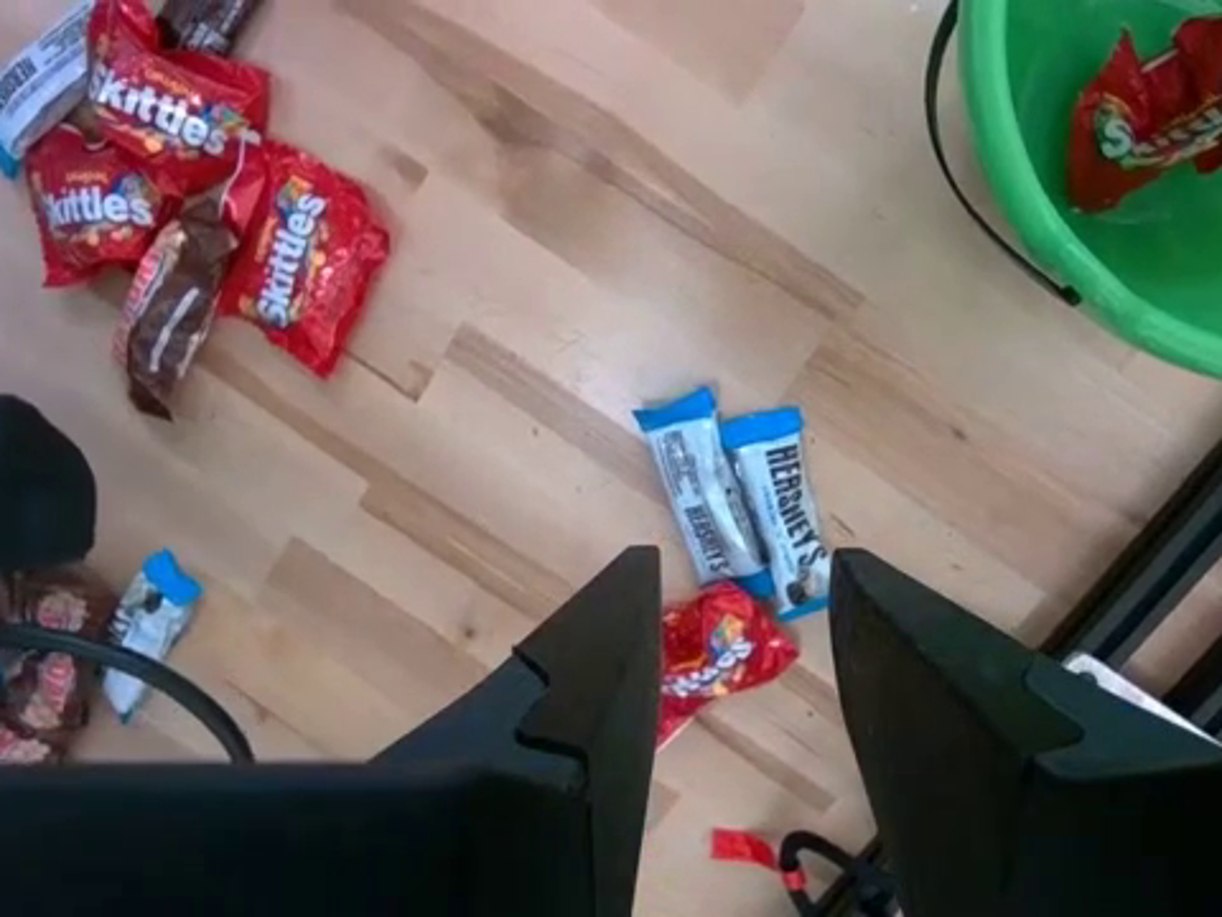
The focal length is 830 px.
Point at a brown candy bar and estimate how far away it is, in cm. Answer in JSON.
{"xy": [169, 314], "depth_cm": 34.7}
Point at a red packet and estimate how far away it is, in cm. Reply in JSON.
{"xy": [1169, 110], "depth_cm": 28.5}
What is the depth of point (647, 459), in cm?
35.5
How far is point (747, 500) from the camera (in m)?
0.338
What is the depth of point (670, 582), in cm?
36.5
